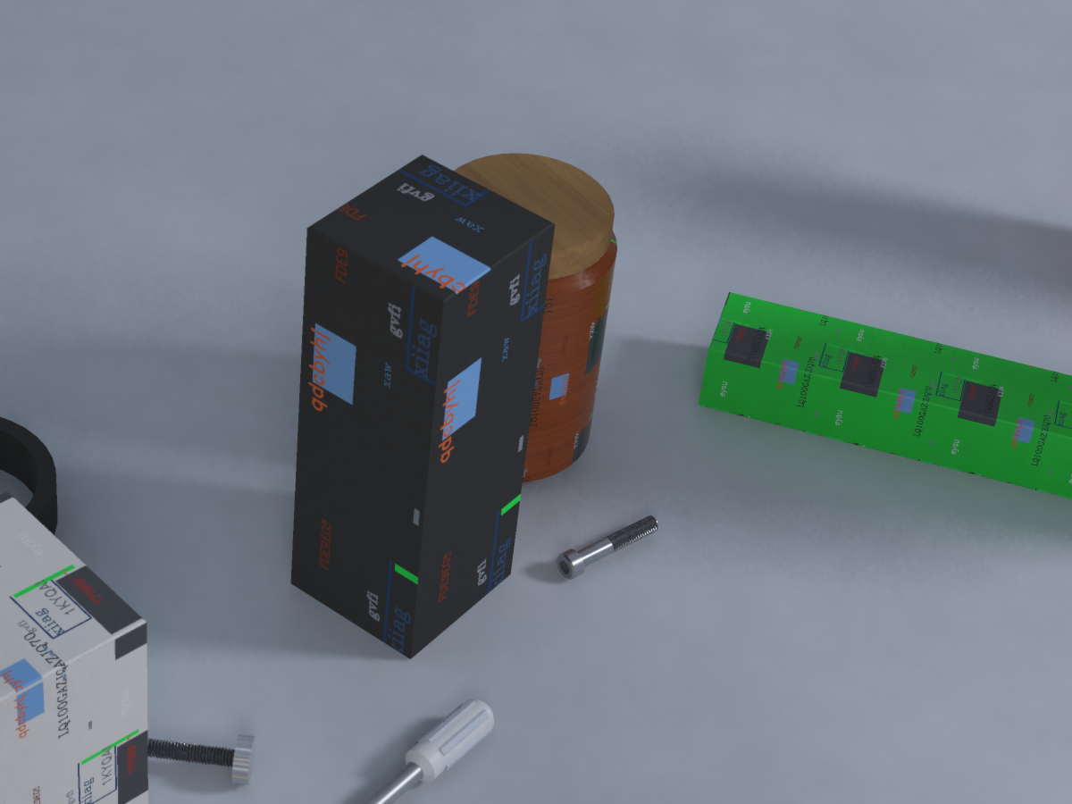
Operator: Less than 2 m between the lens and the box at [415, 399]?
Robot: yes
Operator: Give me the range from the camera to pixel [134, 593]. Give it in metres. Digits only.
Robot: 1.026
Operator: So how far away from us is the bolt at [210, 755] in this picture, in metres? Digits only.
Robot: 0.946
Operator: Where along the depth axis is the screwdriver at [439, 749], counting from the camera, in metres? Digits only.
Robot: 0.956
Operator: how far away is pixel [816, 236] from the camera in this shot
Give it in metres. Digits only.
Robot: 1.276
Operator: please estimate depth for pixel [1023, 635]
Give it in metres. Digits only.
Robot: 1.059
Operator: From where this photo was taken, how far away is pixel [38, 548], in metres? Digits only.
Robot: 0.860
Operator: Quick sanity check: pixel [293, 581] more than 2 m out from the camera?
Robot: no
